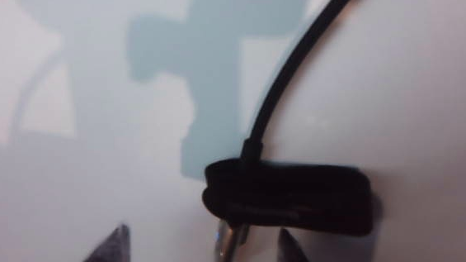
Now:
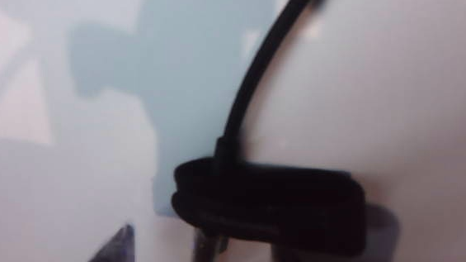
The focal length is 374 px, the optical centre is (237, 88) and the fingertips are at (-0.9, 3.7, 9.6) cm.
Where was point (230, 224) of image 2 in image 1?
[255, 212]
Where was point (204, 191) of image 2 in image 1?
[231, 184]
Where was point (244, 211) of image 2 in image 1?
[265, 202]
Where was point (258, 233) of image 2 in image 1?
[279, 219]
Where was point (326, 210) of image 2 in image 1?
[336, 197]
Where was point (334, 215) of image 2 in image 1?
[342, 201]
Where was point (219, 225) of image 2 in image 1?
[245, 214]
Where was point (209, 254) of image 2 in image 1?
[231, 244]
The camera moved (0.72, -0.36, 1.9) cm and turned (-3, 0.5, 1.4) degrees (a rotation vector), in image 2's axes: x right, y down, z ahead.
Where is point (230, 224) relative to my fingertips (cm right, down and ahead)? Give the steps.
Same point in image 1: (255, 212)
Lens distortion: small
Without the rotation = (255, 212) rotated by (3, -0.5, -1.4) degrees = (254, 190)
Shift in y = 190 - 224 = -34 px
Pixels from centre = 190 - 88 = 102 px
Depth = (focal length * move down - pixels from centre * move ahead) / shift = (374 * (-0.36) - 102 * 1.9) / (-34) = (-134.64 - 193.8) / (-34) = -328.44 / (-34) = 9.7 cm
Right of the camera = (x - centre x) * depth / focal length = (230 - 237) * 9.7 / 374 = -0.2 cm
Down from the camera = (y - centre y) * depth / focal length = (224 - 88) * 9.7 / 374 = 3.5 cm
From the fingertips = (right, down, depth) - fingertips = (-0.2, 3.5, 9.7) - (-0.9, 3.7, 9.6) = (0.7, -0.2, 0.1) cm
Is that point where the fingertips would close? yes
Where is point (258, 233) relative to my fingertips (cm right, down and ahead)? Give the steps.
Same point in image 1: (279, 219)
Lens distortion: small
Without the rotation = (279, 219) rotated by (3, -0.5, -1.4) degrees = (278, 196)
Shift in y = 196 - 233 = -37 px
Pixels from centre = 196 - 88 = 108 px
Depth = (focal length * move down - pixels from centre * move ahead) / shift = (374 * (-0.36) - 108 * 1.9) / (-37) = (-134.64 - 205.2) / (-37) = -339.84 / (-37) = 9.2 cm
Right of the camera = (x - centre x) * depth / focal length = (258 - 237) * 9.2 / 374 = 0.5 cm
Down from the camera = (y - centre y) * depth / focal length = (233 - 88) * 9.2 / 374 = 3.6 cm
From the fingertips = (right, down, depth) - fingertips = (0.5, 3.6, 9.2) - (-0.9, 3.7, 9.6) = (1.4, -0.1, -0.4) cm
Is that point where the fingertips would close? yes
